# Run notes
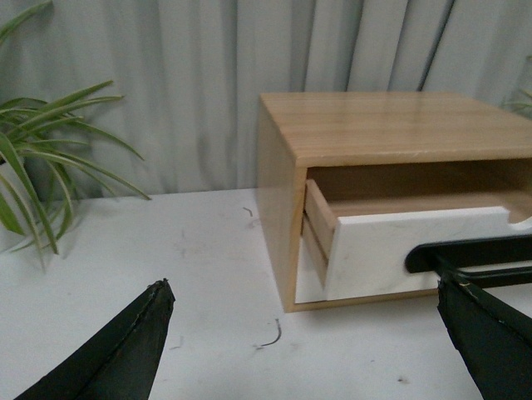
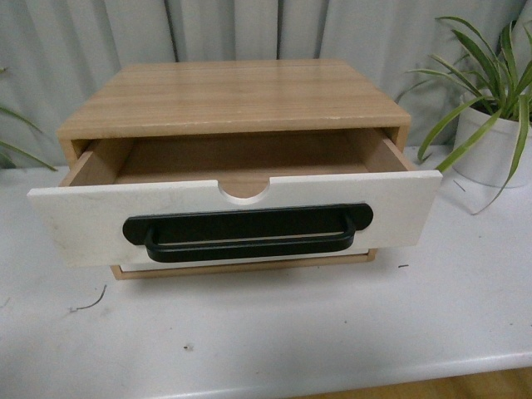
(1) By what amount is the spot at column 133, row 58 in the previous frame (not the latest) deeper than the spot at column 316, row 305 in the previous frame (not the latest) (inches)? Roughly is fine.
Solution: 4 inches
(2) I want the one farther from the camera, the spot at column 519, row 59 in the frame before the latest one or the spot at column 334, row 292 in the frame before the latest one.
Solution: The spot at column 519, row 59 in the frame before the latest one
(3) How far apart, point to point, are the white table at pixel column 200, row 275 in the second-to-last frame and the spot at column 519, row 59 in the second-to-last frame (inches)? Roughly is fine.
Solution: 28 inches
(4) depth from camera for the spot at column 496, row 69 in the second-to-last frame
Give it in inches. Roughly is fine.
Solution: 25 inches
